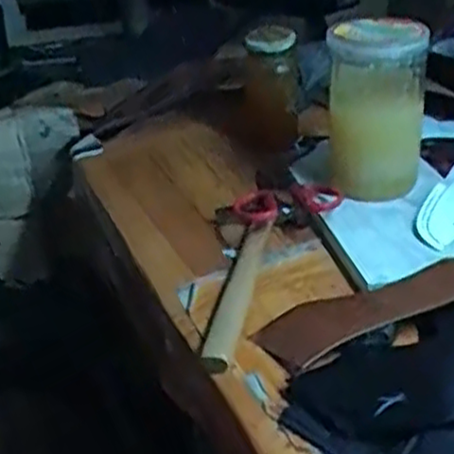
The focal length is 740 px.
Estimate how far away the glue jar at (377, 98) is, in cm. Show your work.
Opposite edges: (377, 18), (377, 202)
Actual span: about 18.5 cm
Span in the image = 202 - 18 = 184 px
Depth = focal length * actual span / span in the image = 740 * 18.5 / 184 = 74.4 cm
